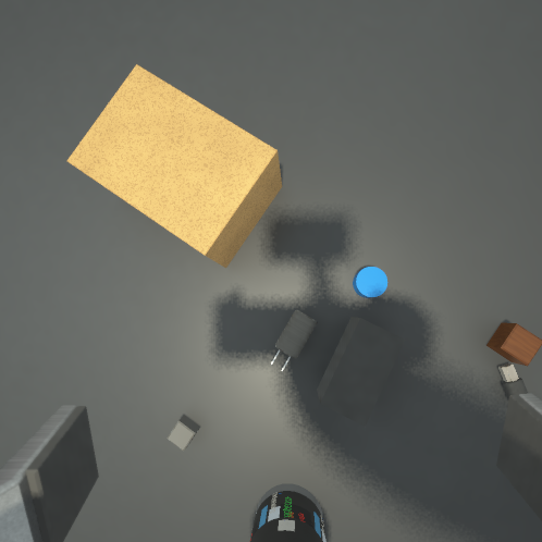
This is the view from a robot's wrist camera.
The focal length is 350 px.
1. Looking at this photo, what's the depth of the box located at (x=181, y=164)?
about 31 cm
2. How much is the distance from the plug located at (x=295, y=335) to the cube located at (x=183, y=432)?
about 15 cm
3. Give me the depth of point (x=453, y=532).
about 35 cm
